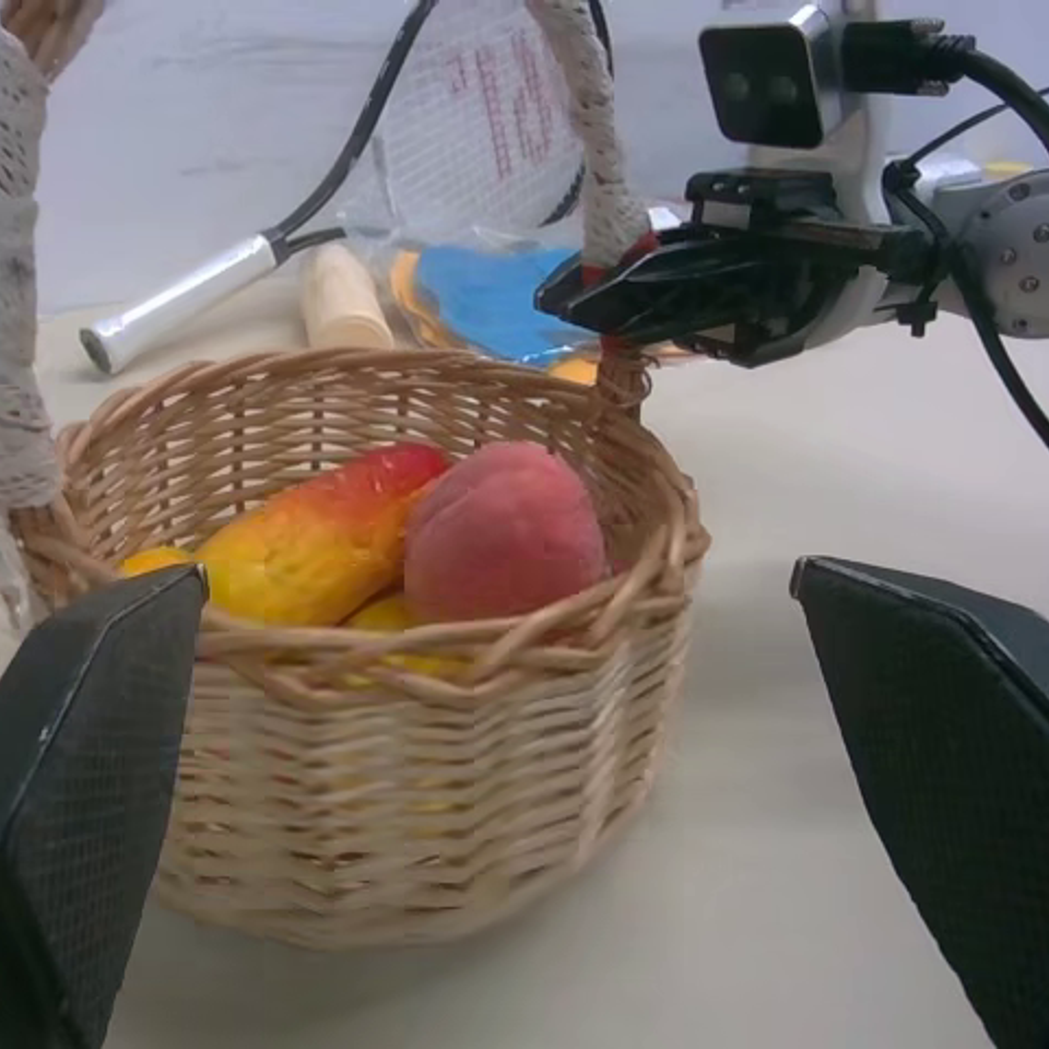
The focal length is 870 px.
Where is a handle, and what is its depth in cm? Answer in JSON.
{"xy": [125, 337], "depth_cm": 58.4}
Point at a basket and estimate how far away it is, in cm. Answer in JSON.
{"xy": [372, 803], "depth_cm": 21.2}
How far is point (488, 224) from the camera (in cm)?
78.3
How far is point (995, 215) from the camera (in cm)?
29.0
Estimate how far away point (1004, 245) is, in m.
0.289
